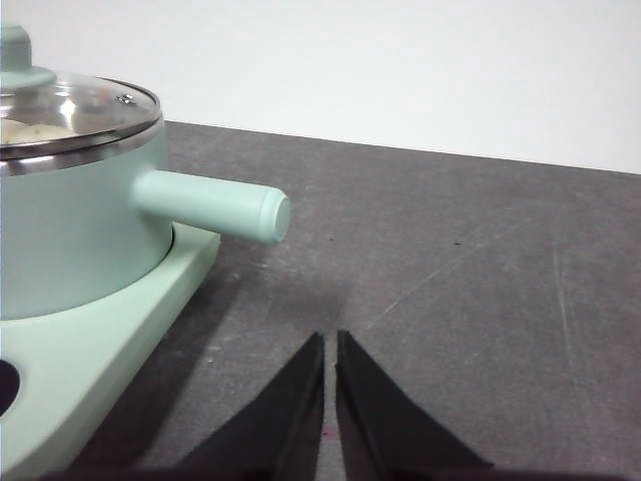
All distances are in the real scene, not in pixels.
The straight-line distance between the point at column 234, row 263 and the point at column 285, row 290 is 59 millimetres.
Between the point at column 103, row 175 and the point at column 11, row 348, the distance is 94 millimetres.
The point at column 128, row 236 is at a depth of 257 millimetres.
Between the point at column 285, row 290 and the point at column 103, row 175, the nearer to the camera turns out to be the point at column 103, row 175.
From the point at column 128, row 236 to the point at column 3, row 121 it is 99 millimetres.
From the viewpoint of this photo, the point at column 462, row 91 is 663 millimetres away.
